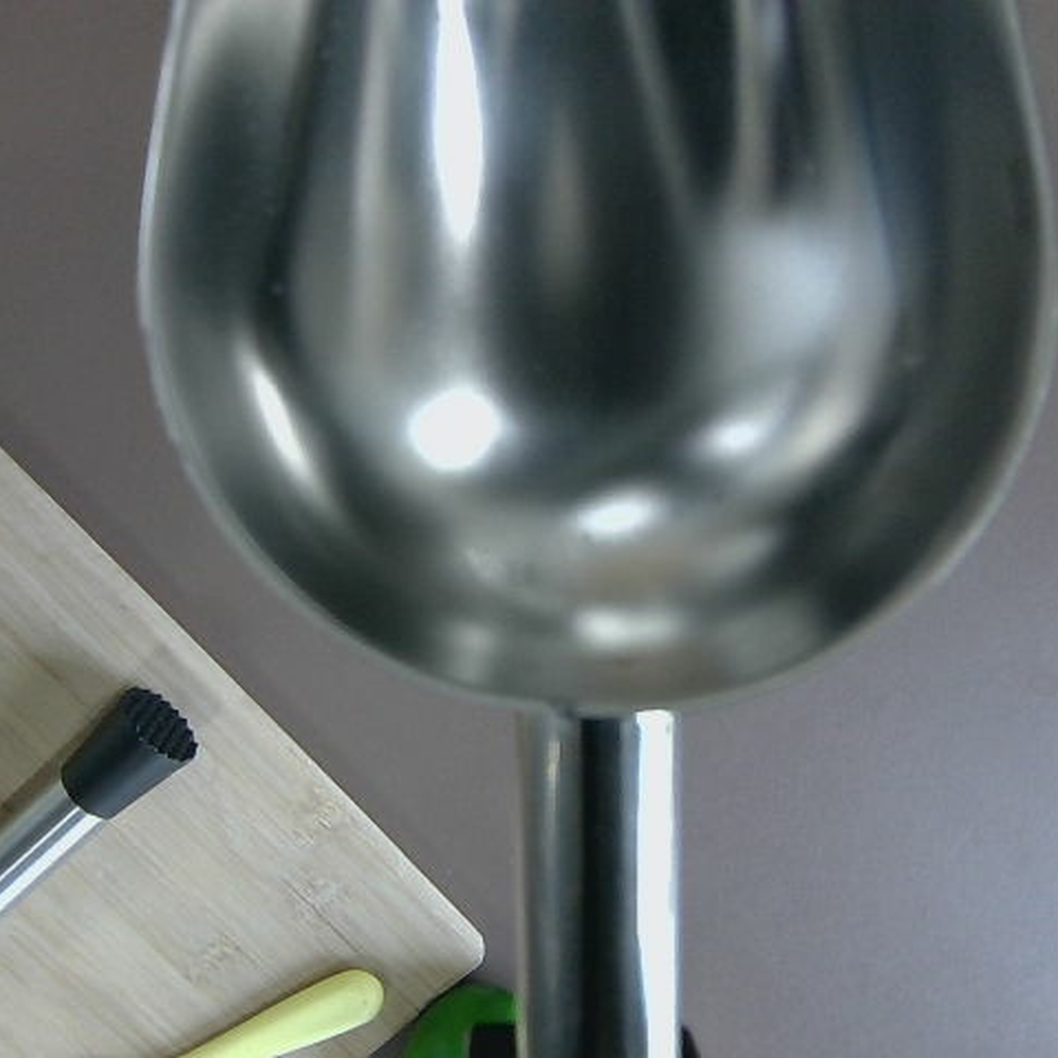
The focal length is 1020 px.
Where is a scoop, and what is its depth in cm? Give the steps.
Position in the image: (600, 347)
Endpoints: (228, 529), (975, 529)
Size in pixels = 975 - 228 = 747 px
Actual size ≈ 9.2 cm
Depth = focal length · actual size / size in pixels = 1020 · 9.2 / 747 = 12.6 cm
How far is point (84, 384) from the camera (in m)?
0.355
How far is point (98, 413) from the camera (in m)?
0.357
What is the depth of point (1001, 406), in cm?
14.6
